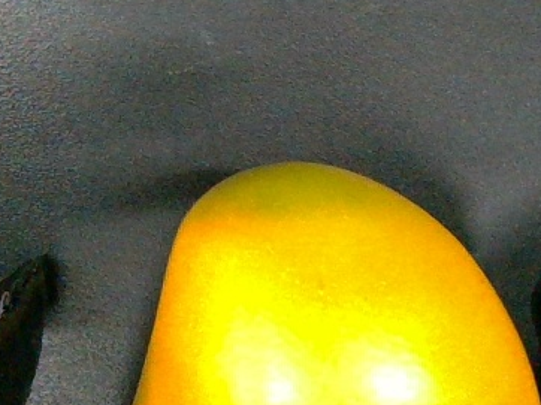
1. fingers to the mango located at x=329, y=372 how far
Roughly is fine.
Approximately 4 cm
